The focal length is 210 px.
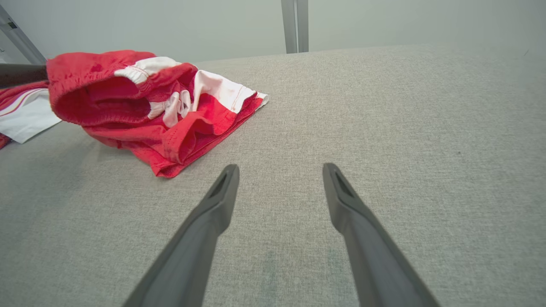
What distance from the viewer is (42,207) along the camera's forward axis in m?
0.228

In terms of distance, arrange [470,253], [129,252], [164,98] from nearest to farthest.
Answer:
[470,253]
[129,252]
[164,98]

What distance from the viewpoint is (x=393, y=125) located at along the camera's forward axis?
231 millimetres

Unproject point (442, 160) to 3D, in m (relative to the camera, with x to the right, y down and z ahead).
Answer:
(0.160, 0.008, 0.195)

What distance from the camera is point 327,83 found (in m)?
0.305

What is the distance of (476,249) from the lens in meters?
0.148

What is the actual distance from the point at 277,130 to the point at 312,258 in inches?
5.54

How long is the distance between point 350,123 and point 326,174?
0.525 ft

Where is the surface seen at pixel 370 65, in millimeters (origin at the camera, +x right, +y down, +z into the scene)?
(153, -136, 329)

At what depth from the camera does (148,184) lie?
0.223 meters

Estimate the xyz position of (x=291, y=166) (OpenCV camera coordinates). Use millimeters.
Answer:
(18, 14, 212)

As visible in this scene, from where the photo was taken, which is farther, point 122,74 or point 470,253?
point 122,74

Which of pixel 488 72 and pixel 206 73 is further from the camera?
pixel 488 72

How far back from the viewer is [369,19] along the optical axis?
0.616m

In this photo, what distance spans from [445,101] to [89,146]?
46.4 cm

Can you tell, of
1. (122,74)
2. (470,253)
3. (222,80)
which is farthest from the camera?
(222,80)

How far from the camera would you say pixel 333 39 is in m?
0.671

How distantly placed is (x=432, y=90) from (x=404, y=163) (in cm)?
13.8

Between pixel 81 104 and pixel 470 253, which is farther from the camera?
pixel 81 104

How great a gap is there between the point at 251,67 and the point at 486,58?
1.250 ft

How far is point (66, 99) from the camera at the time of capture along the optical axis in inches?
8.46

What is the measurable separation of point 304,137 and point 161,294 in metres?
0.200

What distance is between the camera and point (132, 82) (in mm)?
221
